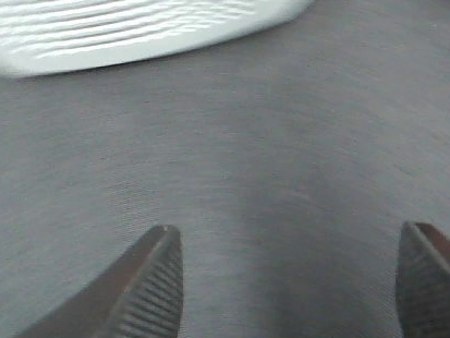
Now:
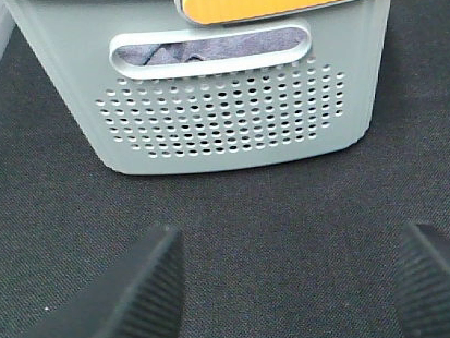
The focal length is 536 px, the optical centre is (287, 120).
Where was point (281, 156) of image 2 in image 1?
[213, 37]
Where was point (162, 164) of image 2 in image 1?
[68, 59]
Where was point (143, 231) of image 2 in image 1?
[60, 140]
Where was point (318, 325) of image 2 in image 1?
[270, 223]
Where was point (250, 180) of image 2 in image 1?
[178, 67]
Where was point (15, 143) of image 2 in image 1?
out of view
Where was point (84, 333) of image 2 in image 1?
on the gripper
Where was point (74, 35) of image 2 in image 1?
out of view
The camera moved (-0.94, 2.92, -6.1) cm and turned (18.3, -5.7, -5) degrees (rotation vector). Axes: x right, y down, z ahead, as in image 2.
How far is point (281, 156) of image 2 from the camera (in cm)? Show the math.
Match in image 1: (213, 37)
Lens distortion: small
Corrected for the turn = (213, 37) rotated by (-18.3, 5.7, 5) degrees = (267, 206)
Shift in y = 206 - 156 = 50 px
Pixels from centre = 206 - 120 = 86 px
Depth = (focal length * move down - pixels from centre * move ahead) / shift = (536 * 2.92 - 86 * (-6.1)) / 50 = (1565.12 - (-524.6)) / 50 = 2089.72 / 50 = 41.8 cm
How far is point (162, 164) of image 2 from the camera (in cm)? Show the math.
Match in image 1: (68, 59)
Lens distortion: small
Corrected for the turn = (68, 59) rotated by (-18.3, 5.7, 5) degrees = (125, 215)
Shift in y = 215 - 164 = 51 px
Pixels from centre = 215 - 120 = 95 px
Depth = (focal length * move down - pixels from centre * move ahead) / shift = (536 * 2.92 - 95 * (-6.1)) / 51 = (1565.12 - (-579.5)) / 51 = 2144.62 / 51 = 42.1 cm
